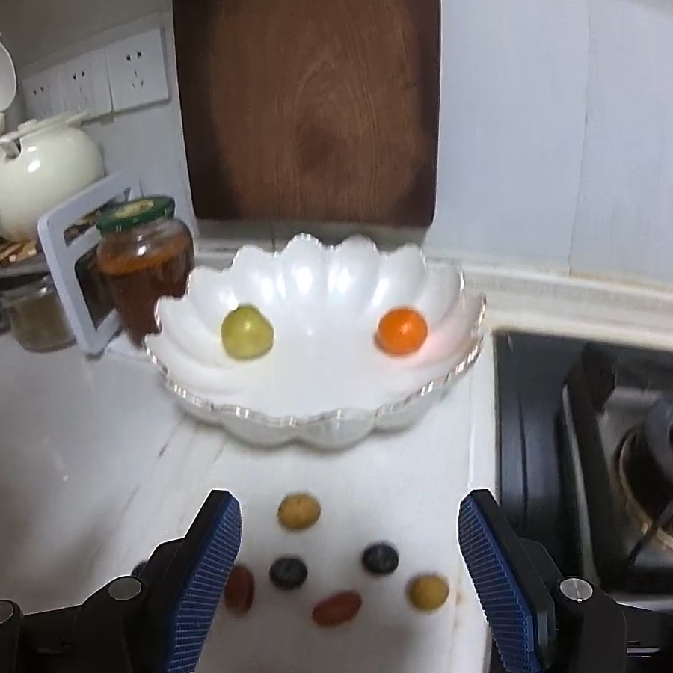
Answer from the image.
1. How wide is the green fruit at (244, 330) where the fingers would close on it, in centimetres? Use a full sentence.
Edge to edge, the green fruit at (244, 330) spans 4.7 centimetres.
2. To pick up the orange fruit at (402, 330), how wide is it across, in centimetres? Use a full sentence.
A grasp on the orange fruit at (402, 330) requires a jaw opening of about 4.4 centimetres.
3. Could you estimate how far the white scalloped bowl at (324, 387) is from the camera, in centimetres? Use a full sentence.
The white scalloped bowl at (324, 387) appears at a camera distance of 39.1 centimetres.
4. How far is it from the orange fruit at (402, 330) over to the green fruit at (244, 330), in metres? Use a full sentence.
The vector from the orange fruit at (402, 330) to the green fruit at (244, 330) has a length of 0.139 metres.
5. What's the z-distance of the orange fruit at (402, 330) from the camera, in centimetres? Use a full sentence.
From where the picture was taken, the orange fruit at (402, 330) is about 39.9 centimetres away.
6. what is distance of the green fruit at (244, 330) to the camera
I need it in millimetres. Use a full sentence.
The distance between the lens and the green fruit at (244, 330) is 400 millimetres.
